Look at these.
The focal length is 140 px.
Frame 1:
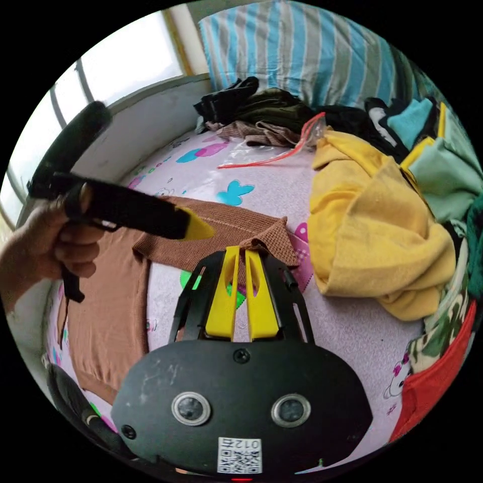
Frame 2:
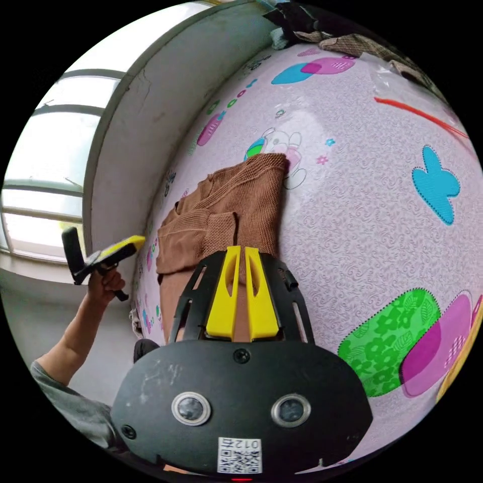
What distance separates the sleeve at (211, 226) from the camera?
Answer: 27.0 cm
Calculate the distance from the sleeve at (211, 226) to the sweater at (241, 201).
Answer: 7.8 cm
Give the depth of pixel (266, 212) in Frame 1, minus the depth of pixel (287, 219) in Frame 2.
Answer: 12.2 cm
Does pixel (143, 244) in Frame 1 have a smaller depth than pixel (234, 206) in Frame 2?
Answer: no
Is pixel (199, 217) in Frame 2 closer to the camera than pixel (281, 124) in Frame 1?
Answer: yes
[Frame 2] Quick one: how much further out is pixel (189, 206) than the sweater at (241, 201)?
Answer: 16.0 cm
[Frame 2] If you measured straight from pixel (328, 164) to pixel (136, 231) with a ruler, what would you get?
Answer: 118.8 cm
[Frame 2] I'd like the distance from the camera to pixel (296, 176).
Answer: 18.5 cm
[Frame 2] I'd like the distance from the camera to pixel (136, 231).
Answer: 89.6 cm
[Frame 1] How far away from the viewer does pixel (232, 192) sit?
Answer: 36.9 cm
